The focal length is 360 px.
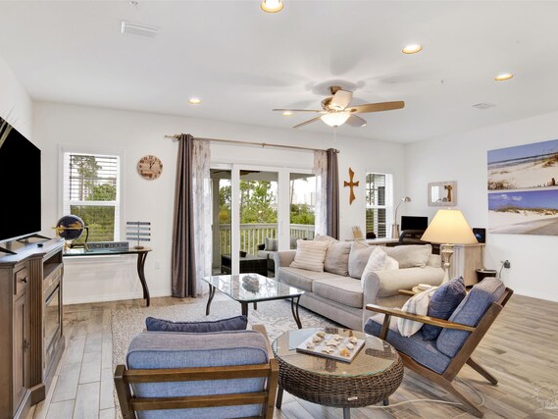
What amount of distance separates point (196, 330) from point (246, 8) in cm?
218

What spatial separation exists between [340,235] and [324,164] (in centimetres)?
135

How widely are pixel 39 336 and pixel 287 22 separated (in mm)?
2791

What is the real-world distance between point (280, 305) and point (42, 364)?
276 cm

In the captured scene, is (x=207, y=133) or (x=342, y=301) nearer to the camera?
(x=342, y=301)

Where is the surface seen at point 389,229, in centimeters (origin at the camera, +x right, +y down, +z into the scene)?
(226, 40, 730)

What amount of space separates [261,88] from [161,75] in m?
1.10

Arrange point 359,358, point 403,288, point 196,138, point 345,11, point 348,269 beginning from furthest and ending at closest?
point 196,138 > point 348,269 > point 403,288 > point 345,11 > point 359,358

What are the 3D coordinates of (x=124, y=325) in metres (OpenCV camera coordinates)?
(-1.66, 1.24, 3.78)

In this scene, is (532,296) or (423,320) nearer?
(423,320)

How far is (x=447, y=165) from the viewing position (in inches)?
260

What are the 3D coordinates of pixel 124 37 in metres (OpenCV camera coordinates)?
(-1.27, -1.41, 2.90)

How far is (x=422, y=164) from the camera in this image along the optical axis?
7.11 metres

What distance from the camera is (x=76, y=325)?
3.78 m

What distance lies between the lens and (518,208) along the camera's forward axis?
5.47 m

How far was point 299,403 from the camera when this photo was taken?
2.33 meters

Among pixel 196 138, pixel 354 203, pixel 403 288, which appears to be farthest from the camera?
pixel 354 203

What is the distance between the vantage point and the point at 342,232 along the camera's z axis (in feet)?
21.9

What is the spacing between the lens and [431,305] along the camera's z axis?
93.1 inches

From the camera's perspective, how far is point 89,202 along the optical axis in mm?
4820

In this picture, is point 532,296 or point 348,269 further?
point 532,296

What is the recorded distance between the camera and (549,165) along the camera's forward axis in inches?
201

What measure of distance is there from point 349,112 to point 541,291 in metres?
4.03
